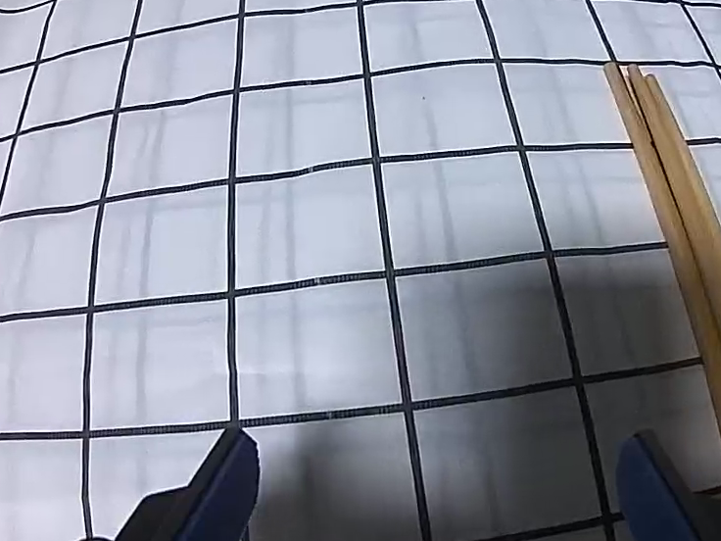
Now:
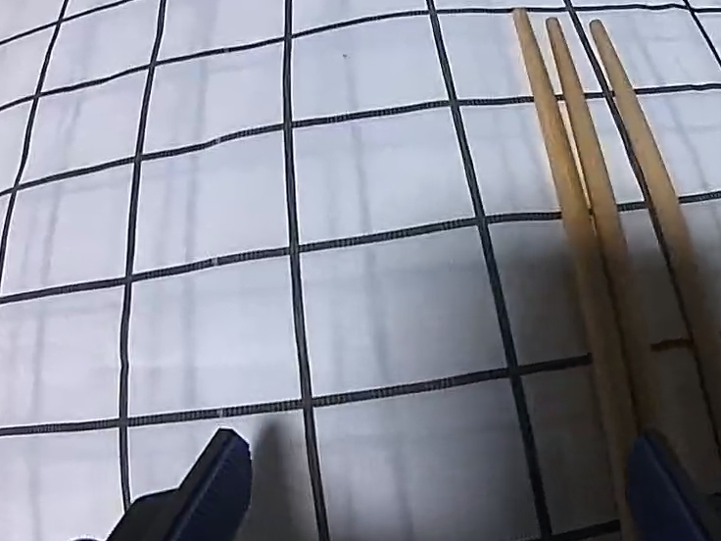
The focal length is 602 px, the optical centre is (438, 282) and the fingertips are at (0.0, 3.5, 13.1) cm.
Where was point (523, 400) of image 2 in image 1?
[587, 405]
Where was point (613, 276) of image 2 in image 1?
[656, 303]
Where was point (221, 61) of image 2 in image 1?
[306, 92]
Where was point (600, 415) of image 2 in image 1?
[648, 417]
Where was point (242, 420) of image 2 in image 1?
[347, 422]
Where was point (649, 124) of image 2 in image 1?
[683, 172]
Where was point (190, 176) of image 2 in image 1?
[286, 201]
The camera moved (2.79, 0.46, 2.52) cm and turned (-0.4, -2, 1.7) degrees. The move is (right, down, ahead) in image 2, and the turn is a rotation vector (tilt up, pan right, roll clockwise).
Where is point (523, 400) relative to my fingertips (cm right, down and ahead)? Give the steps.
Match in image 1: (587, 405)
Lens distortion: small
Corrected for the turn = (587, 405) rotated by (0.4, 2, -1.7) degrees = (613, 397)
Disparity in x = 613 − 523 = 90 px
Pixels from centre = 613 − 438 = 175 px
Depth = (focal length × move right − pixels from centre × move ahead) ÷ disparity = (602 × 2.79 − 175 × 2.52) ÷ 90 = (1679.58 − 441) ÷ 90 = 1238.58 ÷ 90 = 13.8 cm
Right of the camera = (x − centre x) × depth ÷ focal length = (523 − 438) × 13.8 ÷ 602 = 1.9 cm
Down from the camera = (y − centre y) × depth ÷ focal length = (400 − 282) × 13.8 ÷ 602 = 2.7 cm
From the fingertips = (right, down, depth) − fingertips = (1.9, 2.7, 13.8) − (0.0, 3.5, 13.1) = (1.9, -0.8, 0.7) cm
Would the fingertips close on that exact spot? maybe
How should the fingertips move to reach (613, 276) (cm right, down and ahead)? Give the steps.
Match in image 1: (656, 303)
Lens distortion: too large to triangulate
Depth by eye ≈ 14.3 cm
Right of the camera = (x − centre x) × depth ÷ focal length = (613 − 438) × 14.3 ÷ 602 = 4.2 cm
Down from the camera = (y − centre y) × depth ÷ focal length = (276 − 282) × 14.3 ÷ 602 = -0.1 cm
From the fingertips = (right, down, depth) − fingertips = (4.2, -0.1, 14.3) − (0.0, 3.5, 13.1) = (4.2, -3.6, 1.2) cm
Would the fingertips close on that exact spot? no
